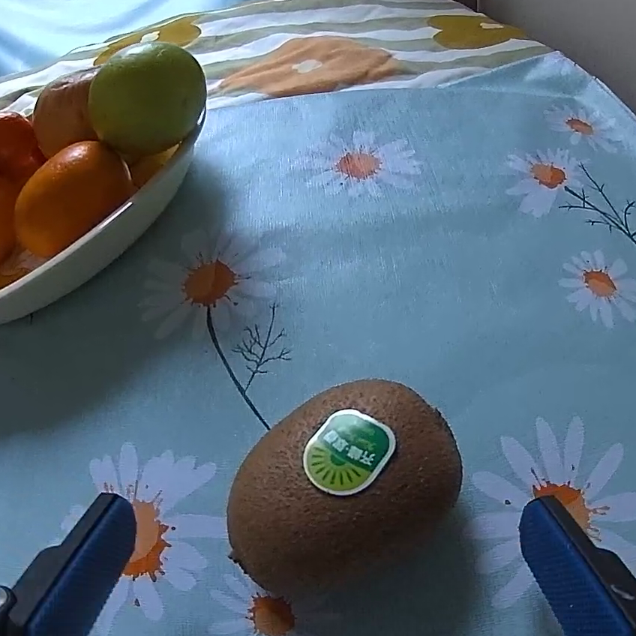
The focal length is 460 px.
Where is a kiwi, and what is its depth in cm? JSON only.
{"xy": [300, 537], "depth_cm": 9.9}
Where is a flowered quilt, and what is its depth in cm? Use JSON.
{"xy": [492, 242], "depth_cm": 18.2}
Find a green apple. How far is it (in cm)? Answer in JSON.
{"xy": [150, 93], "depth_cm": 14.8}
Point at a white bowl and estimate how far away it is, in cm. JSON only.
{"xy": [88, 252], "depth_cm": 15.8}
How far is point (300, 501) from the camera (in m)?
0.10
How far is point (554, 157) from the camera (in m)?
0.21
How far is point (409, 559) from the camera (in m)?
0.12
